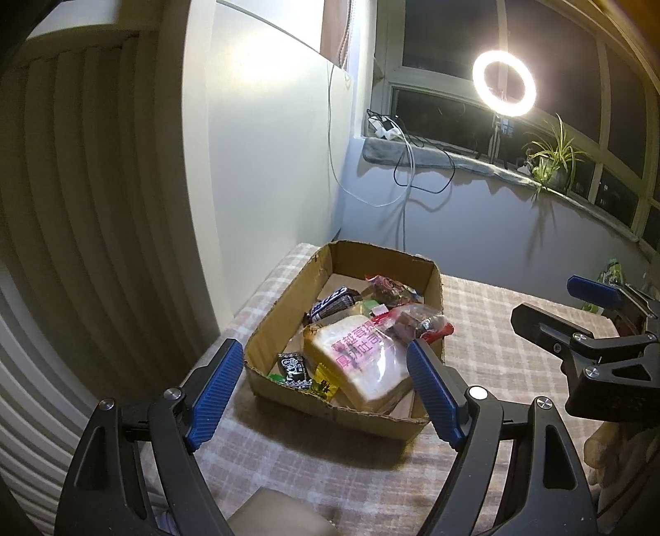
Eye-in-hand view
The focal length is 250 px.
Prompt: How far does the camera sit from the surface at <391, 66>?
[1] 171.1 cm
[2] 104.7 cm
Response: 2

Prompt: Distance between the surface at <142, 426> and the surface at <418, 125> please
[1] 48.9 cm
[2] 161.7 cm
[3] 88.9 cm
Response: 2

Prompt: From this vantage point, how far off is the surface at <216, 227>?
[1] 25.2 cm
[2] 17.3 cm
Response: 1

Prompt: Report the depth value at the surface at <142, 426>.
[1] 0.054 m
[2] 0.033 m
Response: 1

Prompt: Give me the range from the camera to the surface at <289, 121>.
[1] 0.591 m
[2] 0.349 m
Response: 2

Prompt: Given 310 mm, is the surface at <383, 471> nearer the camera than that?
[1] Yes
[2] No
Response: 1

